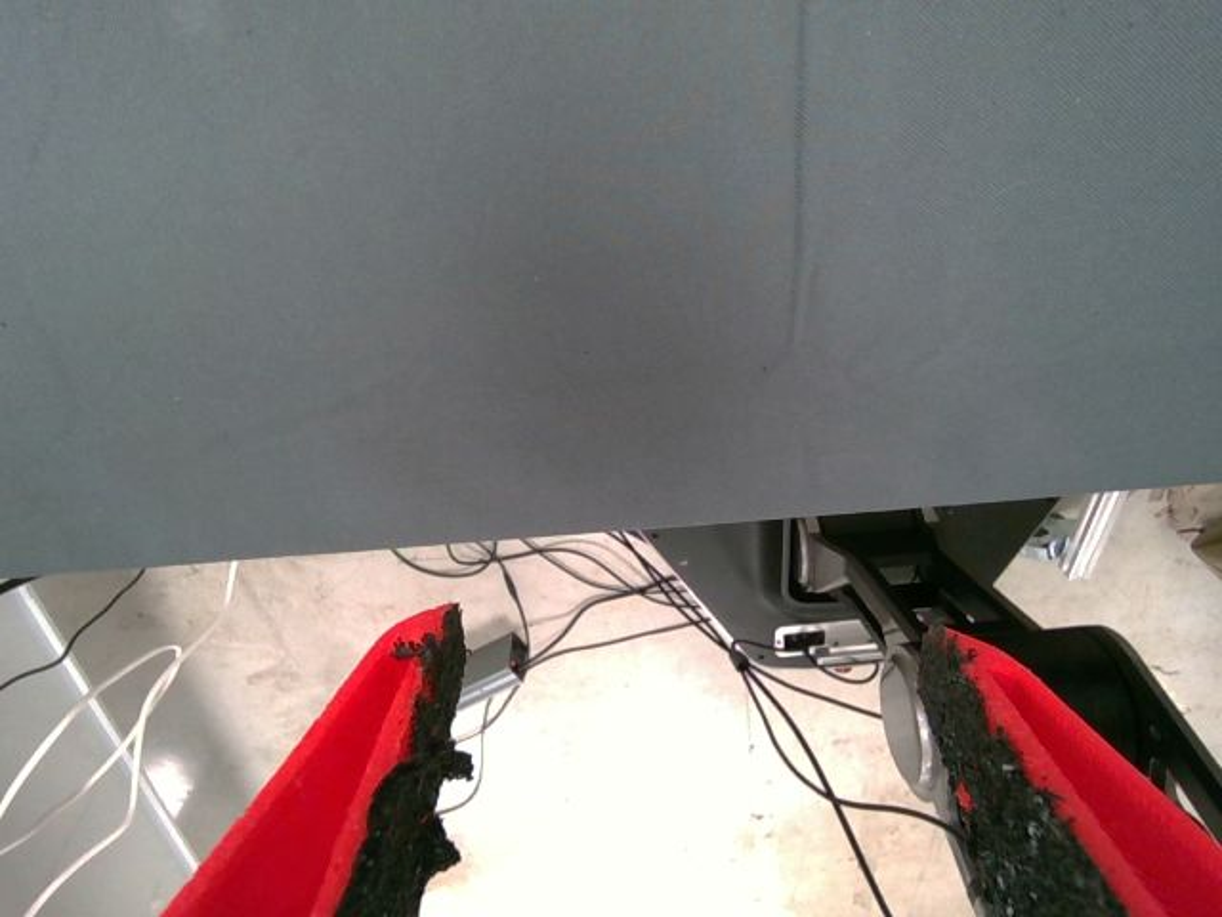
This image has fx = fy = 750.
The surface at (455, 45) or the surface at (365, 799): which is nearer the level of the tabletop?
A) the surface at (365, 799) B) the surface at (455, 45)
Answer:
B
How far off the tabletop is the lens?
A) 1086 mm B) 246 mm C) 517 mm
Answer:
B
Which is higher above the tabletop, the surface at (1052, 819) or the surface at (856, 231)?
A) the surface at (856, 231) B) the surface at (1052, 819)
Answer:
B
